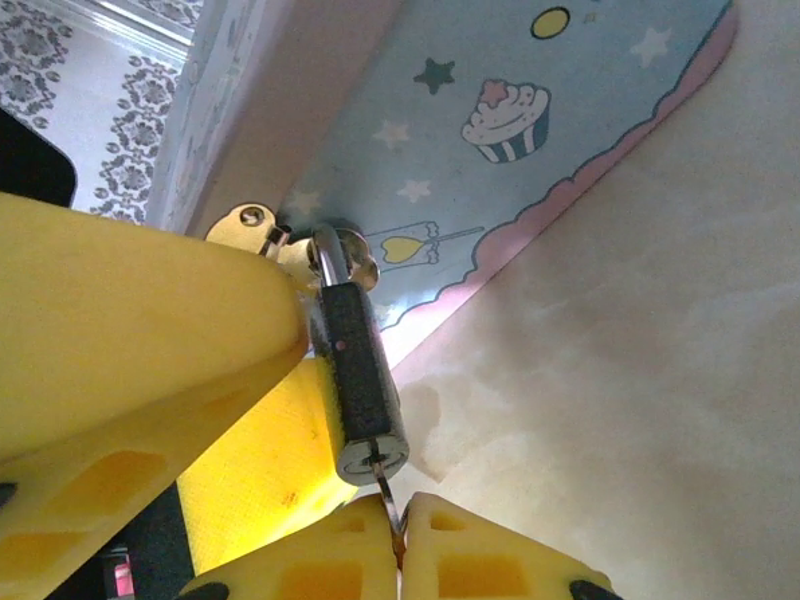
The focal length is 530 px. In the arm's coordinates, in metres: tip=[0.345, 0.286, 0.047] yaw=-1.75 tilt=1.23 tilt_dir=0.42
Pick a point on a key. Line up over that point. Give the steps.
Key: at (388, 498)
Spot straight below the gripper: (536, 533)
Gap right in the picture: about 0.006 m (as if seen from straight overhead; perspective puts the point's pixel left of the landing spot)
Gap up in the picture: about 0.003 m
Picture right, in the arm's axes = (cos(yaw), sin(yaw)) = (cos(-1.75), sin(-1.75)) = (-0.178, -0.984)
Picture up, in the arm's axes = (-sin(yaw), cos(yaw)) = (0.984, -0.178)
Move = gap right * picture right + gap up * picture up = 0.006 * (-0.178, -0.984) + 0.003 * (0.984, -0.178) = (0.002, -0.006) m
Target = tip + move = (0.345, 0.286) + (0.002, -0.006) = (0.347, 0.280) m
Distance to move = sqrt(0.002^2 + (-0.006)^2) = 0.006 m
Lined up to begin with (within 0.02 m)? 0.006 < 0.02, so yes
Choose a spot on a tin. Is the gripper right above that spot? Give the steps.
Tin: at (538, 149)
Spot straight below the gripper: (536, 533)
Gap right in the picture: about 0.033 m
Gap up in the picture: about 0.067 m
Picture right, in the arm's axes = (cos(yaw), sin(yaw)) = (cos(-1.75), sin(-1.75)) = (-0.178, -0.984)
Picture up, in the arm's axes = (-sin(yaw), cos(yaw)) = (0.984, -0.178)
Move = gap right * picture right + gap up * picture up = 0.033 * (-0.178, -0.984) + 0.067 * (0.984, -0.178) = (0.060, -0.044) m
Target = tip + move = (0.345, 0.286) + (0.060, -0.044) = (0.405, 0.242) m
Distance to move = sqrt(0.060^2 + (-0.044)^2) = 0.074 m
Lined up (within 0.02 m)? 0.074 >= 0.02, so no
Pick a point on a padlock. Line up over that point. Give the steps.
Padlock: at (360, 384)
Spot straight below the gripper: (536, 533)
Gap right in the picture: about 0.012 m (as if seen from straight overhead; perspective puts the point's pixel left of the landing spot)
Gap up in the picture: about 0.020 m
Picture right, in the arm's axes = (cos(yaw), sin(yaw)) = (cos(-1.75), sin(-1.75)) = (-0.178, -0.984)
Picture up, in the arm's axes = (-sin(yaw), cos(yaw)) = (0.984, -0.178)
Move = gap right * picture right + gap up * picture up = 0.012 * (-0.178, -0.984) + 0.020 * (0.984, -0.178) = (0.018, -0.015) m
Target = tip + move = (0.345, 0.286) + (0.018, -0.015) = (0.363, 0.271) m
Distance to move = sqrt(0.018^2 + (-0.015)^2) = 0.023 m
Lined up to begin with (within 0.02 m)? 0.023 >= 0.02, so no
